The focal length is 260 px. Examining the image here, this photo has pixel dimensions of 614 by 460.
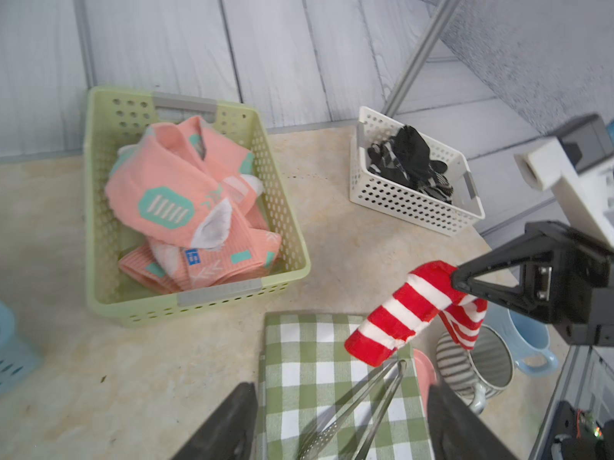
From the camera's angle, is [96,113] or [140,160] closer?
[140,160]

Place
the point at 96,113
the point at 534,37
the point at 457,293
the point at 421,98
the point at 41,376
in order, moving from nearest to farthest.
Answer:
the point at 457,293
the point at 41,376
the point at 96,113
the point at 534,37
the point at 421,98

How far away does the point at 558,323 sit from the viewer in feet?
0.57

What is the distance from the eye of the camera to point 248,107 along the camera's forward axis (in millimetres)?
434

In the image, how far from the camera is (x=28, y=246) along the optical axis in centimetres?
32.0

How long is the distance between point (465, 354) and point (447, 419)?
1.105ft

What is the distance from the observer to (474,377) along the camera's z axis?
317 millimetres

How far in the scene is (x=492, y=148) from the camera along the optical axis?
61.2 cm

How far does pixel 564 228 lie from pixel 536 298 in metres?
0.06

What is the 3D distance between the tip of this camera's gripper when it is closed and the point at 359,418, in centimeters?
27.6

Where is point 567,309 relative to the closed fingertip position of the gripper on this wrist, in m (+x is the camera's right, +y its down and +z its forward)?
(0.183, 0.000, 0.076)

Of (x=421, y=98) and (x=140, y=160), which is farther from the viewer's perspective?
(x=421, y=98)

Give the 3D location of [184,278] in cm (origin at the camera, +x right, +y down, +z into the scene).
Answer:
(-13.5, 5.2, 30.4)

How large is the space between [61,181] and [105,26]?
0.611 ft

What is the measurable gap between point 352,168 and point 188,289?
373mm

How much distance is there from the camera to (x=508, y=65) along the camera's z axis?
545 mm

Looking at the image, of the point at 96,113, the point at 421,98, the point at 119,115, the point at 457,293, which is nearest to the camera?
the point at 457,293

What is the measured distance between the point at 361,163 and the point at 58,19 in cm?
40.7

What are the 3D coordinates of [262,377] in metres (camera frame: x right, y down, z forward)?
(-0.050, 0.162, 0.300)

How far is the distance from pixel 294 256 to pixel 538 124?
0.61 m

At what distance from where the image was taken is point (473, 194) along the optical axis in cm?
54.1

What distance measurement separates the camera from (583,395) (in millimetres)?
445

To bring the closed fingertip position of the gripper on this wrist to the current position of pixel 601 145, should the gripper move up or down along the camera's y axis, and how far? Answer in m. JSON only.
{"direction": "up", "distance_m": 0.107}

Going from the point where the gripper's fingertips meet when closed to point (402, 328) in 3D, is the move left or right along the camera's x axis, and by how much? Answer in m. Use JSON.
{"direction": "right", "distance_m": 0.076}

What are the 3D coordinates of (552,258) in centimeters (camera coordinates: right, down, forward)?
(18.1, 2.0, 17.1)

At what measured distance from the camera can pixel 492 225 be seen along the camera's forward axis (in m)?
0.66

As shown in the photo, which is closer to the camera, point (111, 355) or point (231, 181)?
point (111, 355)
